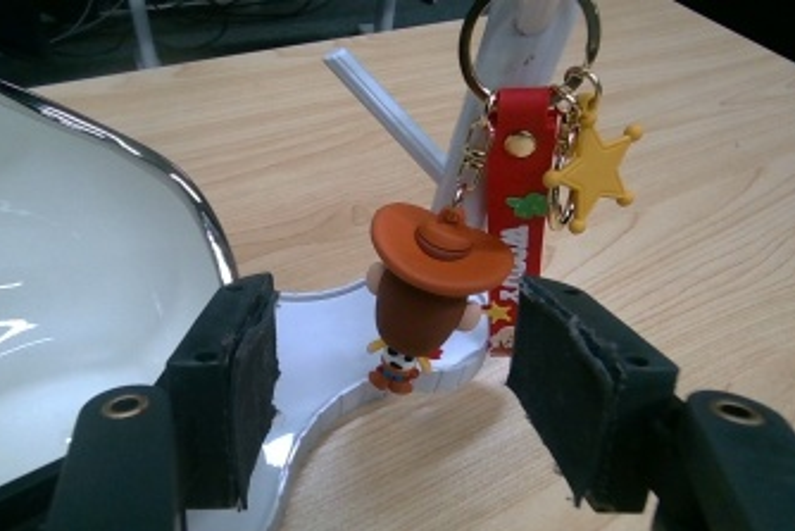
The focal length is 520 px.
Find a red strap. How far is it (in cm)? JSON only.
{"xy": [524, 120], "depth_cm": 12.3}
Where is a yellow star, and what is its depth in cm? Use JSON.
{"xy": [591, 179], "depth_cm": 12.8}
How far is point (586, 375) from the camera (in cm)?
7.8
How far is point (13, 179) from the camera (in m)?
0.154
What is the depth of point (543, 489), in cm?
18.4
